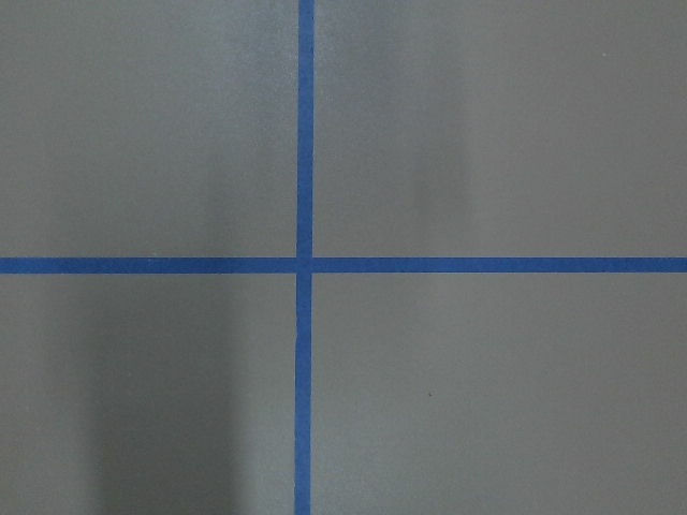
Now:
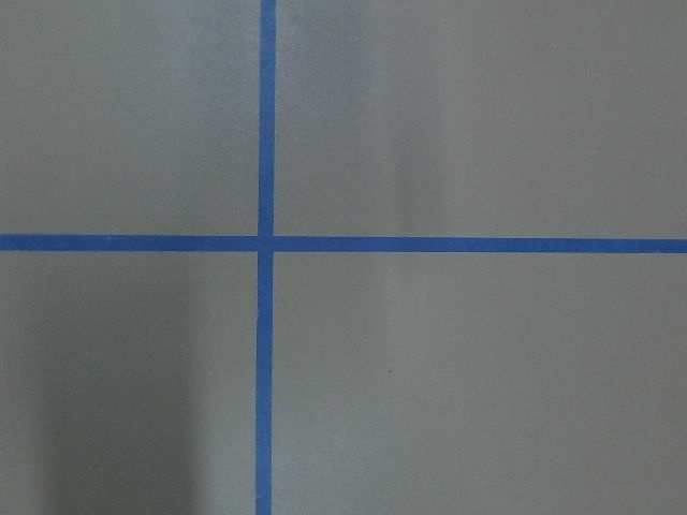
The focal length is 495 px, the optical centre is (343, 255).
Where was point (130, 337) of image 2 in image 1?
[172, 358]
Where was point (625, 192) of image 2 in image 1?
[677, 209]
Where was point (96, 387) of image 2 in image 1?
[139, 408]
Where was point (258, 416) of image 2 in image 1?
[297, 438]
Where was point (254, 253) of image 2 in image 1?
[293, 275]
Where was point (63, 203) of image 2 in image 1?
[106, 226]
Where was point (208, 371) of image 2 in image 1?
[248, 393]
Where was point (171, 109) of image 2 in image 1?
[210, 131]
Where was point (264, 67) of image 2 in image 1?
[302, 85]
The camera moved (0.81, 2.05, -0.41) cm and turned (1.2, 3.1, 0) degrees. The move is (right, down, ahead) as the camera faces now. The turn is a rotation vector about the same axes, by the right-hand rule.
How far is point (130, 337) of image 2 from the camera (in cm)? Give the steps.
Match in image 1: (172, 358)
Lens distortion: small
Corrected for the turn = (172, 358) rotated by (-1.2, -3.1, 0) degrees = (141, 371)
Shift in y = 371 - 337 = 34 px
Pixels from centre = 371 - 255 = 116 px
Depth = (focal length * move down - pixels from centre * move ahead) / shift = (495 * 2.05 - 116 * (-0.41)) / 34 = (1014.75 - (-47.56)) / 34 = 1062.31 / 34 = 31.2 cm
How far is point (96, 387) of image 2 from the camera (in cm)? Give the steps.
Match in image 1: (139, 408)
Lens distortion: small
Corrected for the turn = (139, 408) rotated by (-1.2, -3.1, 0) degrees = (105, 423)
Shift in y = 423 - 387 = 36 px
Pixels from centre = 423 - 255 = 168 px
Depth = (focal length * move down - pixels from centre * move ahead) / shift = (495 * 2.05 - 168 * (-0.41)) / 36 = (1014.75 - (-68.88)) / 36 = 1083.63 / 36 = 30.1 cm
